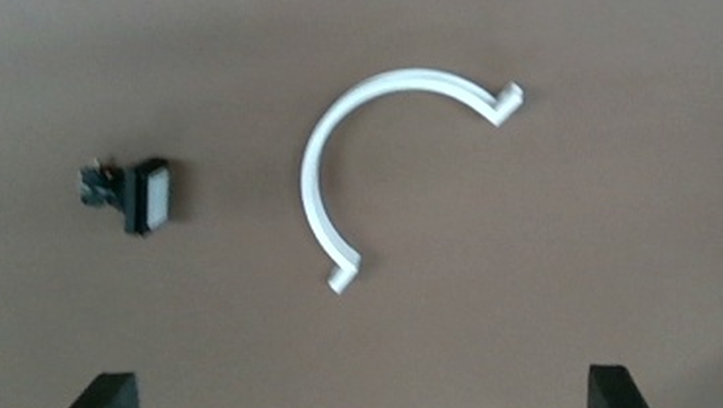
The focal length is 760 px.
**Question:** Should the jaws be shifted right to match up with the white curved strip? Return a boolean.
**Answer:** True

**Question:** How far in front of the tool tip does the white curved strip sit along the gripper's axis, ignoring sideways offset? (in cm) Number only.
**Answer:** 35.6

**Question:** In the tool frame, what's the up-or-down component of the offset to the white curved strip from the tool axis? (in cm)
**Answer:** 2.3 up

